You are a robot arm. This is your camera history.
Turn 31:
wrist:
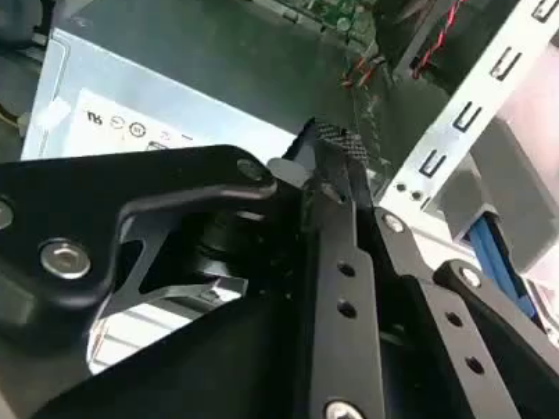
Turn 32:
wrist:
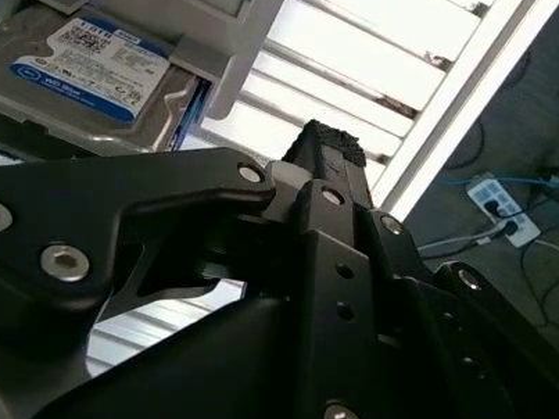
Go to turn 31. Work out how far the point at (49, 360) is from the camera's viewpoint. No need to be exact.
74 millimetres.
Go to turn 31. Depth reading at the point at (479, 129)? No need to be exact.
193 millimetres.
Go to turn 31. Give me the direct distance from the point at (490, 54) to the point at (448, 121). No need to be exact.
27 millimetres.
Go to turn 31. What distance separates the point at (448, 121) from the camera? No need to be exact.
193 millimetres.
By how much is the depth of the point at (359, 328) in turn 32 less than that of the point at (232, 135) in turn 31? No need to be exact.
132 millimetres.
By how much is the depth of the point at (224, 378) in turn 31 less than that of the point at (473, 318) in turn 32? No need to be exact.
37 millimetres.
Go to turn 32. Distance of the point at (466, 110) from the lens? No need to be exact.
371 millimetres.
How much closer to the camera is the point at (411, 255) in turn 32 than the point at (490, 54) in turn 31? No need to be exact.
54 millimetres.
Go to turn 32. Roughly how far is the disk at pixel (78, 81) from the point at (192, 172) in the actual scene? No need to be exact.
183 millimetres.
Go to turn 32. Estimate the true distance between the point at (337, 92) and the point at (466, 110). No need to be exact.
89 millimetres.
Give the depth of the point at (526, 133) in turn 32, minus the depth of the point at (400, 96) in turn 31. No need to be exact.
1038 millimetres.
